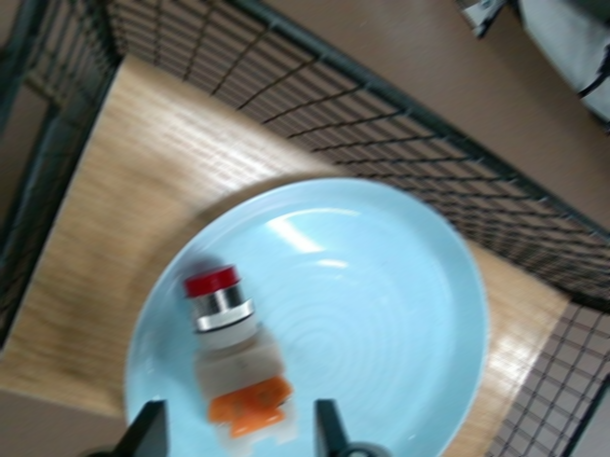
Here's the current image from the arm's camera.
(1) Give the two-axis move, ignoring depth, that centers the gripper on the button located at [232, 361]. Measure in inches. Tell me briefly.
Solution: Just 0.2 inches left and 0.8 inches up.
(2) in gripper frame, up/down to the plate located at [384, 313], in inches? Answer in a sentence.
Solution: Offset is 1.2 inches up.
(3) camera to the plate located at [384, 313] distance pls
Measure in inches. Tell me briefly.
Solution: 8.8 inches.
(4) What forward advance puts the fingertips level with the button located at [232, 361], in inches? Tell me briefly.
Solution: Roughly 0.4 inches.
